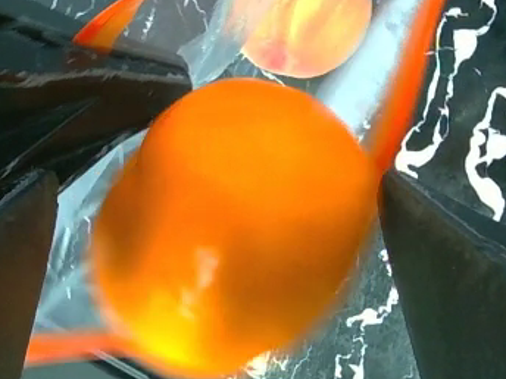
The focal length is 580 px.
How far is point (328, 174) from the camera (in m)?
0.13
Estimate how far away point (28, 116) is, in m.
0.15
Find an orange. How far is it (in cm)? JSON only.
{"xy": [236, 222], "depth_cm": 12.8}
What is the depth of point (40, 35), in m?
0.14
